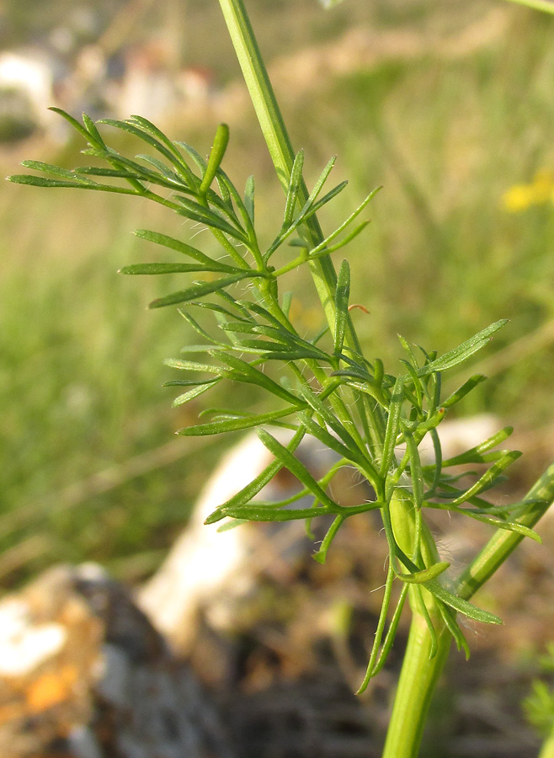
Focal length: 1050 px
Input: Tell me the distance from the camera to the blurred white object at (x=234, y=549).
Output: 15.3 inches.
Input: How long is the blurred white object at (x=234, y=549) physically?
Output: 5.9 inches.
